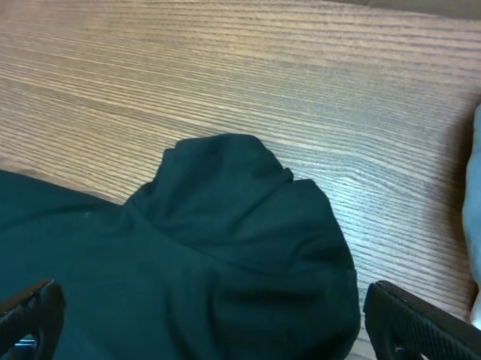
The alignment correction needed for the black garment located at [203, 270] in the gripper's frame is 9 mm to the left and 117 mm down.
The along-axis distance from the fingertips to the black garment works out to 150 mm.
